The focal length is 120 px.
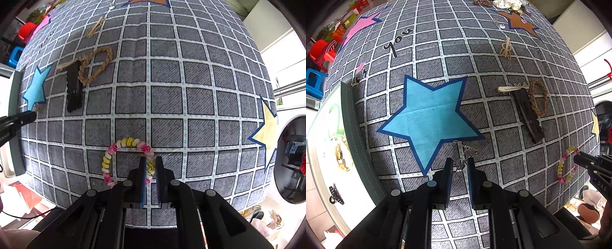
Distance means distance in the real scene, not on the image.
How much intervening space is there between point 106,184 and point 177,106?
0.423 feet

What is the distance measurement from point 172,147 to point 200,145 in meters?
0.03

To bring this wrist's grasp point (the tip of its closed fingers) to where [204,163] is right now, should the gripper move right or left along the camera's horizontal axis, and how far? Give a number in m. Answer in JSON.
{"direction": "right", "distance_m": 0.065}

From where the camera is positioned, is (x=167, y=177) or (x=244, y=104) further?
(x=244, y=104)

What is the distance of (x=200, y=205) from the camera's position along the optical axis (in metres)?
0.06

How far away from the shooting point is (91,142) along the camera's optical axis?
0.434 ft

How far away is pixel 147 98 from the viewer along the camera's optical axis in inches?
5.14

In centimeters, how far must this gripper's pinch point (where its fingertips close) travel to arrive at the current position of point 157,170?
3.4

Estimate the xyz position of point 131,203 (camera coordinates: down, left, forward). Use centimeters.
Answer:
(4.6, 1.2, 6.4)

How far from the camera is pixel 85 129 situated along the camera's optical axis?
0.13 metres

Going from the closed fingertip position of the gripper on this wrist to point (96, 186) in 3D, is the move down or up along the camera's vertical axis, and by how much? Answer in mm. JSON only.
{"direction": "down", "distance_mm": 37}

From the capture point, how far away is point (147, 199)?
5.10 inches

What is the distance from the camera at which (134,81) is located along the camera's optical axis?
5.16 inches

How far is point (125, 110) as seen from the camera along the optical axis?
0.13 meters

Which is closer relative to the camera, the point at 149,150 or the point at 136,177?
the point at 136,177

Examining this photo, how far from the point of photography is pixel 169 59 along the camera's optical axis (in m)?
0.13

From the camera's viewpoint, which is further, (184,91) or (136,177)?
(184,91)

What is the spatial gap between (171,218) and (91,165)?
12.8 centimetres

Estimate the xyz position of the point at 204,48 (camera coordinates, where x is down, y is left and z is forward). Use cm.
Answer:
(-12.1, -8.0, 12.8)

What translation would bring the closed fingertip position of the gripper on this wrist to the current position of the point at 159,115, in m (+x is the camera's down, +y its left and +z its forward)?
(-0.054, -0.009, 0.000)

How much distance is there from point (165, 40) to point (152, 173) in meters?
0.18

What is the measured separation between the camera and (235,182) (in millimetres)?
124

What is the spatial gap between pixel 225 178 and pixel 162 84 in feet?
0.48

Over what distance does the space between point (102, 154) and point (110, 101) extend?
0.06 metres

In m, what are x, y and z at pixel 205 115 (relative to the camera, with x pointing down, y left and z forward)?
(-0.019, -0.065, 0.127)
